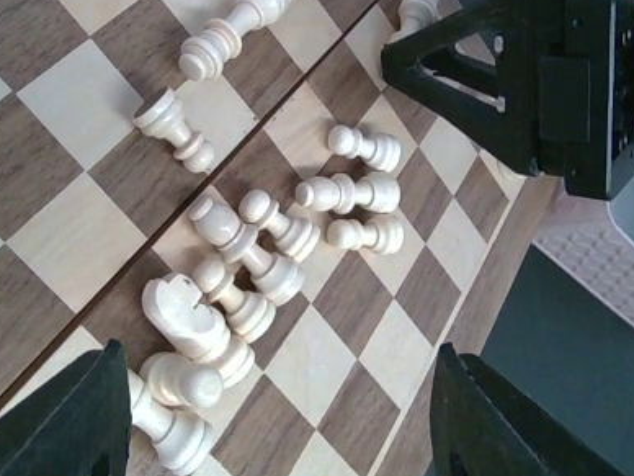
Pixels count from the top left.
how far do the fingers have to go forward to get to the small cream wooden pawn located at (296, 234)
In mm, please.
112 millimeters
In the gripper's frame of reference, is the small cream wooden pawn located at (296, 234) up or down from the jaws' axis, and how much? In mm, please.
43 millimeters down
